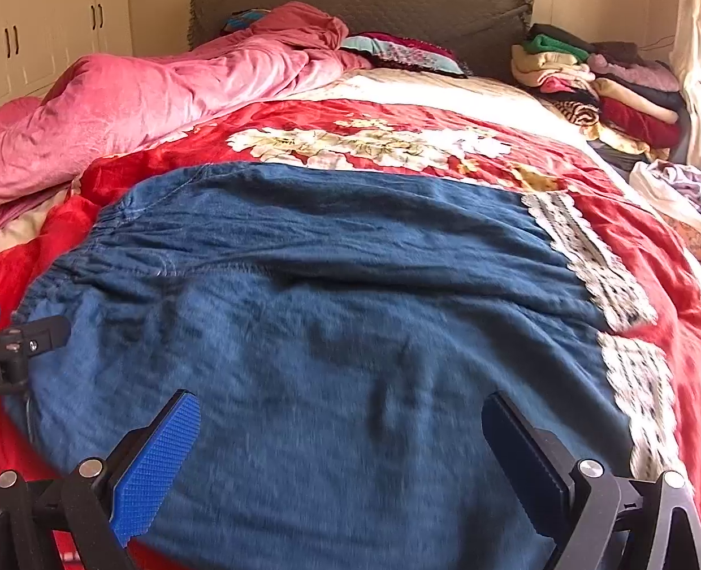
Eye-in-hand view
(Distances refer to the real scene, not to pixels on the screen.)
<question>How far from the spot at column 296, row 303 is the spot at column 471, row 268?</question>
<answer>0.125 meters</answer>
<question>What's the 3D distance the spot at column 91, row 94 to the spot at column 553, row 199?</question>
<answer>0.668 meters</answer>
<question>Could you figure out which of the spot at column 146, row 167 and the spot at column 296, row 303 is farther away?</question>
<answer>The spot at column 146, row 167</answer>
<question>Taking depth into account, what's the distance between the spot at column 474, row 64 and the spot at column 630, row 323?</question>
<answer>1.983 meters</answer>
<question>Quick one: depth of the spot at column 471, row 268?</question>
<answer>0.238 meters</answer>
<question>the depth at the spot at column 630, row 323?</question>
<answer>0.208 meters</answer>
